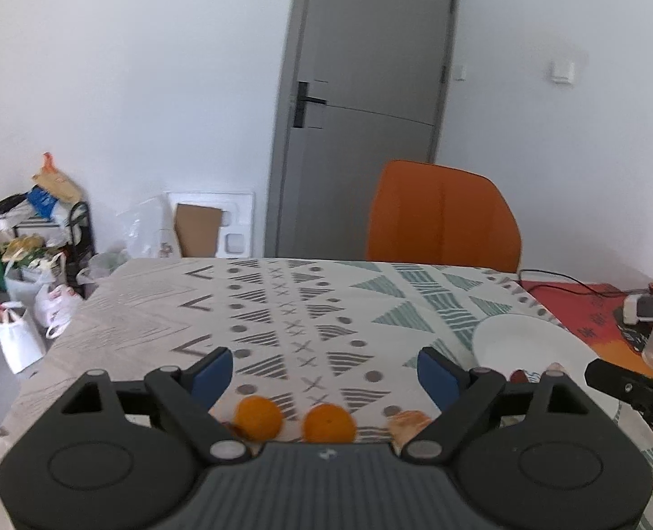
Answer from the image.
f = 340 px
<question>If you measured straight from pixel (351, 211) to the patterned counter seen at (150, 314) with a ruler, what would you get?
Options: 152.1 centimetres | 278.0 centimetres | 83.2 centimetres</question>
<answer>152.1 centimetres</answer>
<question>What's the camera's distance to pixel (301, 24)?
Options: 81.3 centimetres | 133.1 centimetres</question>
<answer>133.1 centimetres</answer>
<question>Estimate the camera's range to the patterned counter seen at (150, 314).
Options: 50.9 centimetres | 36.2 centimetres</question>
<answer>36.2 centimetres</answer>
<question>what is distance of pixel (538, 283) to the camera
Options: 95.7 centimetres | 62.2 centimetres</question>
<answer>62.2 centimetres</answer>
